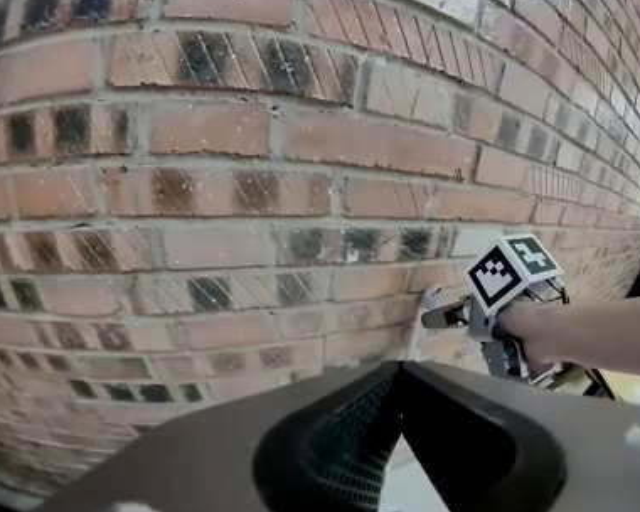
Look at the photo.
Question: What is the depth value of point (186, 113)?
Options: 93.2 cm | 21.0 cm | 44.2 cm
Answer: 21.0 cm

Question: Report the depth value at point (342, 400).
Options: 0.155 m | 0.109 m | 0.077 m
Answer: 0.077 m

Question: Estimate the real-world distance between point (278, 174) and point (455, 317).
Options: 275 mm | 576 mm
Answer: 275 mm

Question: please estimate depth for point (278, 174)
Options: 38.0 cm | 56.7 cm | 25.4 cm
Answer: 25.4 cm

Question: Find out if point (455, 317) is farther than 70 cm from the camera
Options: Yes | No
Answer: No

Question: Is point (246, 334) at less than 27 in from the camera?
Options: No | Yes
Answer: Yes

